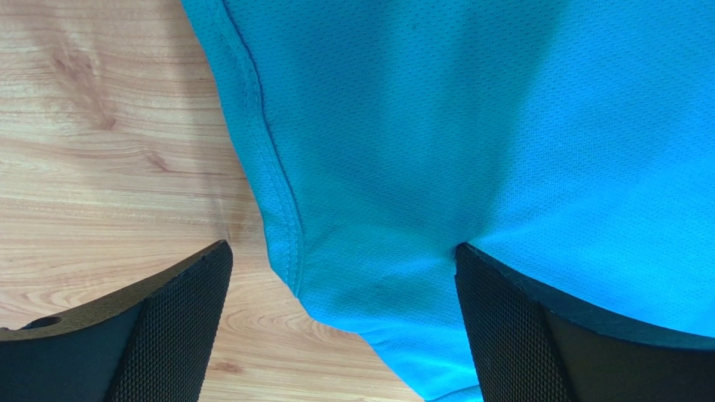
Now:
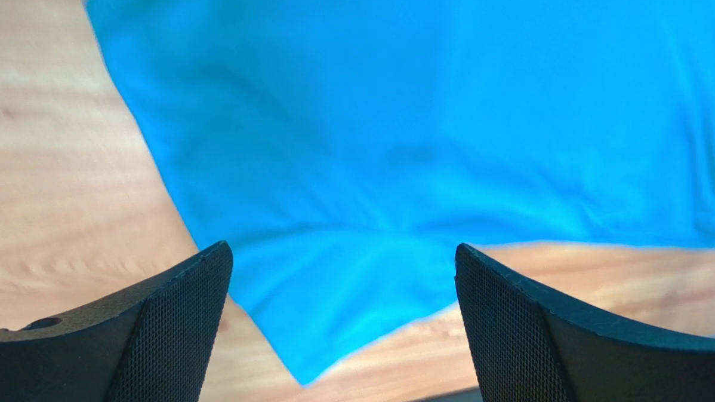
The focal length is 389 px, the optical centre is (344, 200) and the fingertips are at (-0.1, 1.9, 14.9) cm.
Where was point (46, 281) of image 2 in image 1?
[47, 308]
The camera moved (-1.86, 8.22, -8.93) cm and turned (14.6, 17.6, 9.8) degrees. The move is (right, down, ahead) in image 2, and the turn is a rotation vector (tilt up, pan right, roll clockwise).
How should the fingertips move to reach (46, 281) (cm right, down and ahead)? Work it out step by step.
Match in image 1: (47, 308)
Lens distortion: small
Corrected for the turn = (47, 308) rotated by (-14.6, -17.6, -9.8) degrees = (-247, 600)
Disparity in y = 600 - 281 = 319 px
Pixels from centre = 600 - 200 = 400 px
Depth = (focal length * move down - pixels from centre * move ahead) / disparity = (389 * 8.22 - 400 * (-8.93)) / 319 = (3197.58 - (-3572)) / 319 = 6769.58 / 319 = 21.2 cm
Right of the camera: about -16.5 cm
Down from the camera: about 4.5 cm
Offset = (right, down, depth) - fingertips = (-16.5, 4.5, 21.2) - (-0.1, 1.9, 14.9) = (-16.4, 2.6, 6.3) cm
Between the fingers? no
